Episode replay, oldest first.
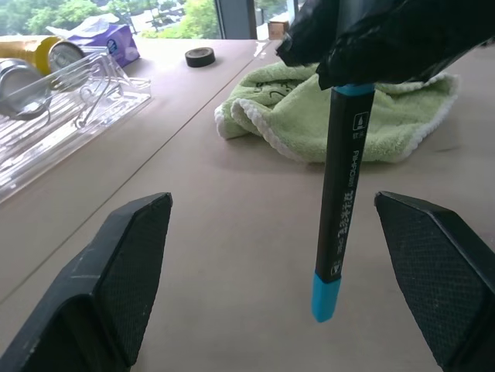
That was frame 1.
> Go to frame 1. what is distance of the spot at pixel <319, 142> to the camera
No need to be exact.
Around 26 cm.
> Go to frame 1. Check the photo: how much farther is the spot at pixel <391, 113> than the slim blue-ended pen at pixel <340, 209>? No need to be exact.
Around 17 cm.
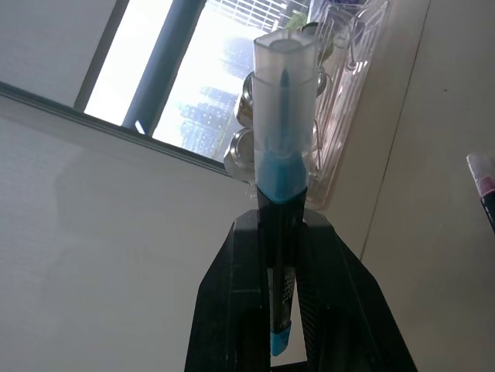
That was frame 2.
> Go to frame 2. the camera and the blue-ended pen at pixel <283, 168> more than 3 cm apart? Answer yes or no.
Yes.
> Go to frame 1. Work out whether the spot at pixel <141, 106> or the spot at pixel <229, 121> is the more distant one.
The spot at pixel <141, 106>.
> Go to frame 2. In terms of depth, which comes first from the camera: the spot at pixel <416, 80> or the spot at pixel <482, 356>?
The spot at pixel <482, 356>.
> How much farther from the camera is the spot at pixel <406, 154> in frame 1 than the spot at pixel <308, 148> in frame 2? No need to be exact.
18 cm.
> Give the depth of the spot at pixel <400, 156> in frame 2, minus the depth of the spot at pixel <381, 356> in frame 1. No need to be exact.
10 cm.
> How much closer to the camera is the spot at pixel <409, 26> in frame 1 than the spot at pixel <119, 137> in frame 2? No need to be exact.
80 cm.
